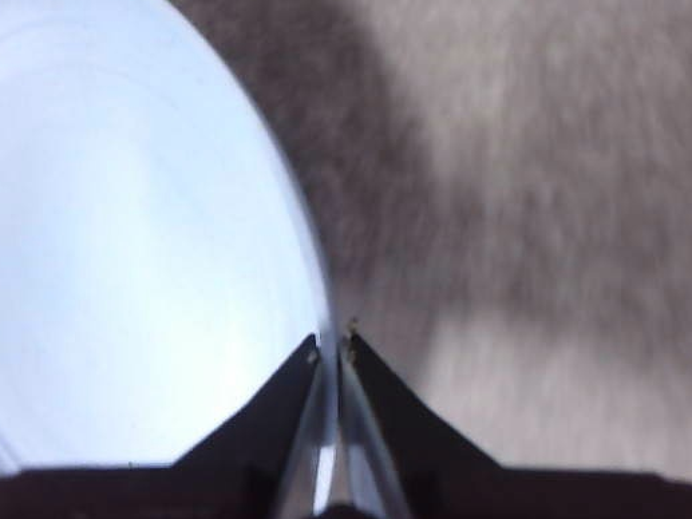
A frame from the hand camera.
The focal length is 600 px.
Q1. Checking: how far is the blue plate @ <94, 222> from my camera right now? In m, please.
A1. 0.172 m

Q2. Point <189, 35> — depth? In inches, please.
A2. 5.5 in

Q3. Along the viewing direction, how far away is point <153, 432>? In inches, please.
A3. 7.0 in

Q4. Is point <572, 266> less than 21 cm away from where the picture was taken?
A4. yep

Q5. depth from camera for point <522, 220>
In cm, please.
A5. 13.2 cm

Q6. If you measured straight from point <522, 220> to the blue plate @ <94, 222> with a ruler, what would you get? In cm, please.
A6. 11.8 cm

